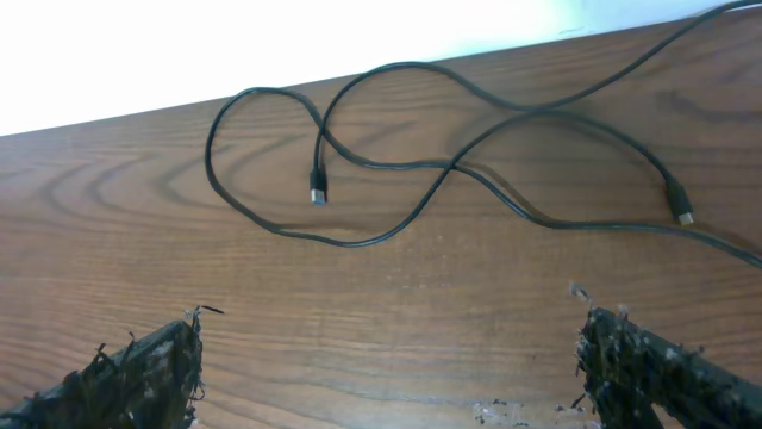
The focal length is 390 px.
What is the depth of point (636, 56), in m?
0.318
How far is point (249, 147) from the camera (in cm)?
41.8
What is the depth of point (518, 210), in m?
0.310
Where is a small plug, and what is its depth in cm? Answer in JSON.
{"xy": [681, 207], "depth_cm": 26.9}
